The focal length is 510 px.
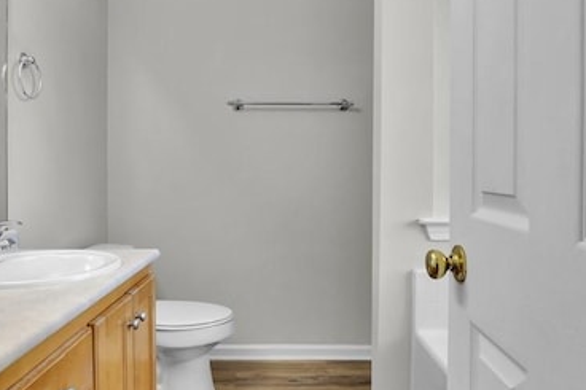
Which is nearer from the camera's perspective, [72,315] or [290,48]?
[72,315]

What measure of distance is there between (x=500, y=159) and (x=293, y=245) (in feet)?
7.77

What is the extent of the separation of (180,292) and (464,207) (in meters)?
2.42

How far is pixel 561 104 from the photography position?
0.56m

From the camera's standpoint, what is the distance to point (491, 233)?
74 cm

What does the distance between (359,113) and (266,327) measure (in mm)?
1363

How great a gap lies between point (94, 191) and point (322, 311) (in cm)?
146

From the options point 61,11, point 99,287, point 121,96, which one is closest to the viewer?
point 99,287

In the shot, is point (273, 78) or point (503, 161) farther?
point (273, 78)

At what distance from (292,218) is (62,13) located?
63.5 inches

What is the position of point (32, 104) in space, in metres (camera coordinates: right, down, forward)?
(-1.06, -0.37, 2.04)

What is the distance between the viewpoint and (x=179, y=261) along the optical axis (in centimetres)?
301

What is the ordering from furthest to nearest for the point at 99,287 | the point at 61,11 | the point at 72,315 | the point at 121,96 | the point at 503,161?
the point at 121,96, the point at 61,11, the point at 99,287, the point at 72,315, the point at 503,161

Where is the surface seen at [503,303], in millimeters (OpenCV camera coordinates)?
(281, 144, 705)

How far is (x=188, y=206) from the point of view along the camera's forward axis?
301 centimetres

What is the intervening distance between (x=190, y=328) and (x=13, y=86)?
122 centimetres

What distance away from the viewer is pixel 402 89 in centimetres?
190

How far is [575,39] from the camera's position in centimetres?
54

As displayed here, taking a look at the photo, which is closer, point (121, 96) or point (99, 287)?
point (99, 287)

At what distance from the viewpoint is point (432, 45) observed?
189cm

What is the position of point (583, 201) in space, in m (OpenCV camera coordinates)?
(0.30, 0.01, 0.54)

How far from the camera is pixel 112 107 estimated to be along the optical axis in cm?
295

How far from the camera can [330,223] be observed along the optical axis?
3.04 metres
